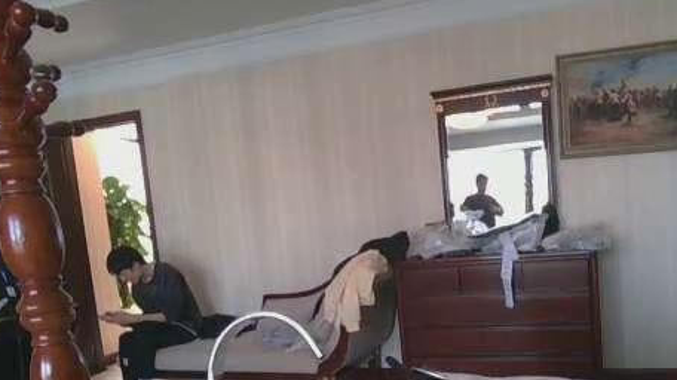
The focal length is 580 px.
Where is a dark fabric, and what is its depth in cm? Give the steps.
Pixel: (167, 294)
Edge pixels: (150, 279), (198, 330)
Apparent span = √((198 − 150)² + (330 − 279)²) = 70 px
True span ≈ 48.1 cm
Distance from the camera = focal length × true span / apparent span = 580 × 48.1 / 70 = 398.5 cm
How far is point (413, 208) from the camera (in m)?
3.917
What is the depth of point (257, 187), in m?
4.267
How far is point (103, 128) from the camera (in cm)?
464.6
